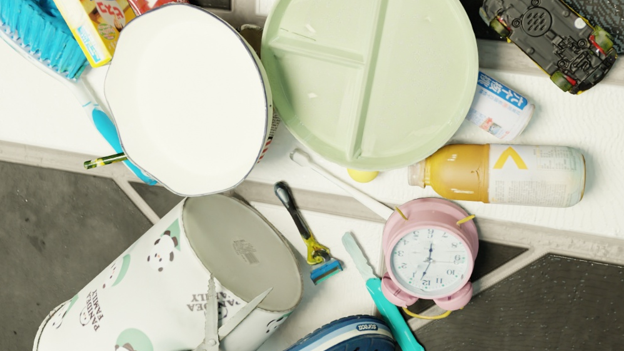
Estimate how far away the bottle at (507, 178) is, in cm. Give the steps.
Opposite edges: (407, 170), (585, 177)
True size across the line of sight: about 19.9 cm
Size in pixels = sqrt((585 - 407)^2 + (177 - 170)^2) = 178 px
Focal length: about 570 px
Distance from the camera = focal length * true size / size in pixels = 570 * 19.9 / 178 = 63.7 cm
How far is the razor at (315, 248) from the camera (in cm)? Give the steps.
Opposite edges: (277, 182), (330, 277)
True size across the line of sight: about 14.0 cm
Size in pixels = sqrt((330 - 277)^2 + (277 - 182)^2) = 109 px
Distance from the camera = focal length * true size / size in pixels = 570 * 14.0 / 109 = 73.2 cm
